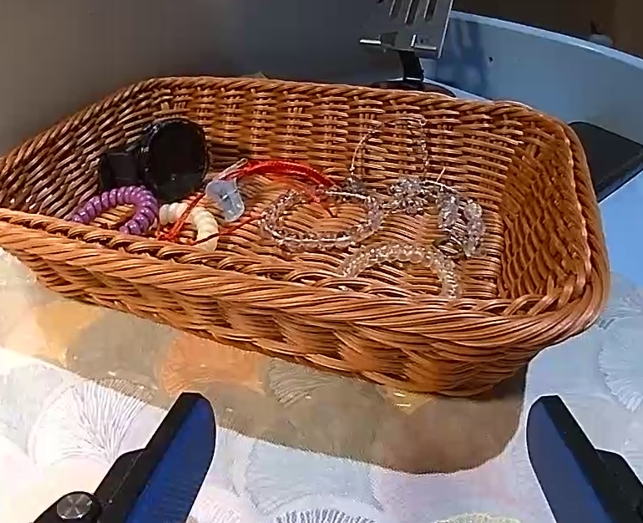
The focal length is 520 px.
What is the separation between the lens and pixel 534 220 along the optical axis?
0.221 m

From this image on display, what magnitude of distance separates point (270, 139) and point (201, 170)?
0.052 metres

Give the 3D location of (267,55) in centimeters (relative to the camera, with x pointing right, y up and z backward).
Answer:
(-5.7, 20.6, -48.5)

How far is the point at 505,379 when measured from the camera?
19.4cm

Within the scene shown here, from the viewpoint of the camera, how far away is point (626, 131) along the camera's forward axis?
0.373m

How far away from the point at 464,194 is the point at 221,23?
0.982ft

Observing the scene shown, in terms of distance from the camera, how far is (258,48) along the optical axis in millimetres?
475

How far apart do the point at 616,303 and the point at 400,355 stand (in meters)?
0.135

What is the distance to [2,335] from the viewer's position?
0.229 metres

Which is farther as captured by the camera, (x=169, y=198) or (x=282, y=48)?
(x=282, y=48)

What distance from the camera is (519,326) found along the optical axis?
0.431 ft

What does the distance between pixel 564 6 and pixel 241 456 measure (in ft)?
2.798

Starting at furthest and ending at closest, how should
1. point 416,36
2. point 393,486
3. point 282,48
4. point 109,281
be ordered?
point 282,48, point 416,36, point 109,281, point 393,486

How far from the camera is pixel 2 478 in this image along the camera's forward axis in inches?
6.41

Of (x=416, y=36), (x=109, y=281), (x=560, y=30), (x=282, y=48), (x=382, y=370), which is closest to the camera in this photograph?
(x=382, y=370)

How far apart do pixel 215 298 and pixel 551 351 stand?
0.143 m

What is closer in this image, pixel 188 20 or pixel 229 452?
pixel 229 452

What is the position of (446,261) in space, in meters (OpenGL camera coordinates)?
(0.055, 0.000, -0.224)

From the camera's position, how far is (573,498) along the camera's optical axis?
0.081m

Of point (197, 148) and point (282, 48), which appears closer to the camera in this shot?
point (197, 148)

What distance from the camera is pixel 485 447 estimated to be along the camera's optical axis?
0.169 metres

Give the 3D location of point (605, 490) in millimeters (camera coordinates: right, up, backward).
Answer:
(48, -40, -72)

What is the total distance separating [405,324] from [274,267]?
0.141 feet
